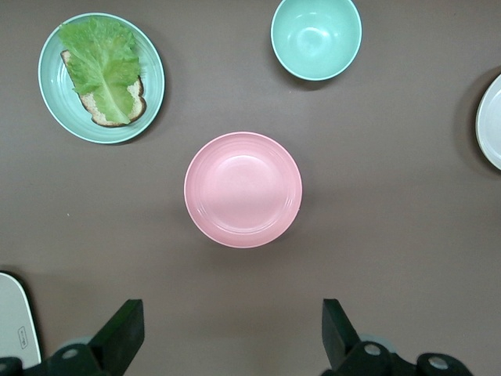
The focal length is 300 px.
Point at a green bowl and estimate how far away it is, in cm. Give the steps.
Location: (315, 33)
Edge pixels: (272, 40), (361, 40)
Size in the image = 361 - 272 = 89 px
Physical size: about 13.2 cm
Distance from the camera = focal length * physical size / size in the image = 300 * 13.2 / 89 = 44.5 cm
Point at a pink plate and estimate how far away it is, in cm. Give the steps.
Location: (243, 182)
Edge pixels: (190, 163), (295, 216)
Size in the image = sqrt((295 - 190)^2 + (216 - 163)^2) = 118 px
Physical size: about 19.8 cm
Distance from the camera = focal length * physical size / size in the image = 300 * 19.8 / 118 = 50.3 cm
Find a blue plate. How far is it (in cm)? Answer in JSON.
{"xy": [63, 102], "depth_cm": 49.9}
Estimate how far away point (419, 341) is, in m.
0.58
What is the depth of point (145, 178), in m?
0.53
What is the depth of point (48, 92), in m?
0.49
